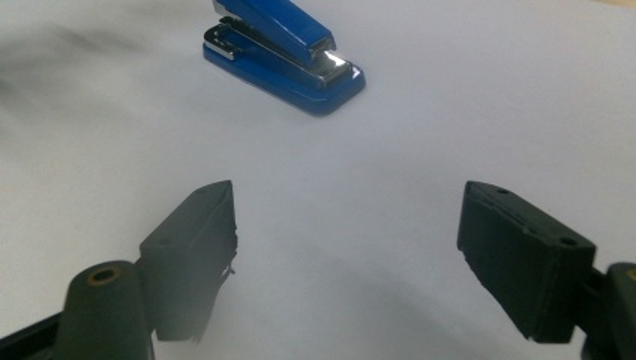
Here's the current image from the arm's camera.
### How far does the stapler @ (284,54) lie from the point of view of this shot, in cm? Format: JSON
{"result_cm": 21.3}

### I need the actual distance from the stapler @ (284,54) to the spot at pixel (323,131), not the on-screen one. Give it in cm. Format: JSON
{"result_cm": 6.0}

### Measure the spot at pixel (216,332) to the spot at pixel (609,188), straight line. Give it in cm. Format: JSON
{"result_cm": 19.3}

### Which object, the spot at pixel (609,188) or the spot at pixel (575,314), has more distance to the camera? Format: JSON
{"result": "spot at pixel (609,188)"}

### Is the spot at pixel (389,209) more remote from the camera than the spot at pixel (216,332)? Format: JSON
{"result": true}

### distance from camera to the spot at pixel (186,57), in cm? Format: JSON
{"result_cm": 26.3}

